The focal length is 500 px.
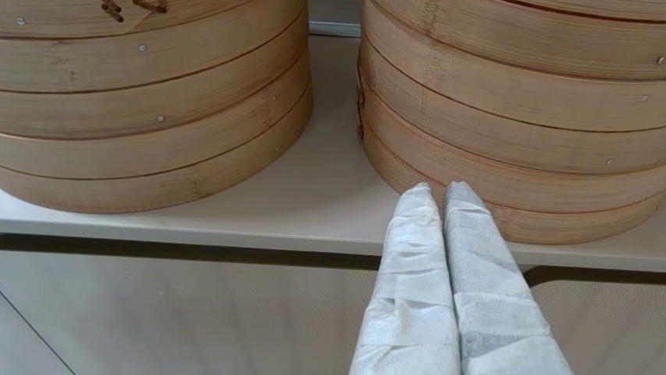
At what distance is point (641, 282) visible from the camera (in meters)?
0.29

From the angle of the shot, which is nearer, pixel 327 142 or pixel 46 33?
pixel 46 33

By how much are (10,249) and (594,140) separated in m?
0.38

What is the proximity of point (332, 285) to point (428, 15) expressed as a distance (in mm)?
184

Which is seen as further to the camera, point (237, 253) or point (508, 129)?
point (237, 253)

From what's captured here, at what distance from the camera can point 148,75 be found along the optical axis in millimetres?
298

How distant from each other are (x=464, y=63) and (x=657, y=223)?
0.17 m

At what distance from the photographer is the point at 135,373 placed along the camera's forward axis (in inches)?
18.49

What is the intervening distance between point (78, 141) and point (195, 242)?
9.1 cm

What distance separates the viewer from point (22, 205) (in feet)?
1.21

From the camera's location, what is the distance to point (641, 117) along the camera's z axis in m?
0.23

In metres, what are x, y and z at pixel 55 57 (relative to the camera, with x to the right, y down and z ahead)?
(-0.142, -0.067, 0.282)

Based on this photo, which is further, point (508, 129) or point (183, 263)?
point (183, 263)

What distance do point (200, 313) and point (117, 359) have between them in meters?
0.12

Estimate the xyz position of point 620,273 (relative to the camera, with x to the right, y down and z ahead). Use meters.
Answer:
(0.182, 0.054, 0.294)

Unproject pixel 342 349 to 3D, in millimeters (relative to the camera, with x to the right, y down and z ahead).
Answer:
(9, 131, 400)

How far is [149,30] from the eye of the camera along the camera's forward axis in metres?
0.28

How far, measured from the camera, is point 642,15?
19.8 cm

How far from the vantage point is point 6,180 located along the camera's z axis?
1.177ft

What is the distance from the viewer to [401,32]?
269mm

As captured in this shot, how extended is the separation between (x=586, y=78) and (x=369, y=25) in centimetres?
13.3
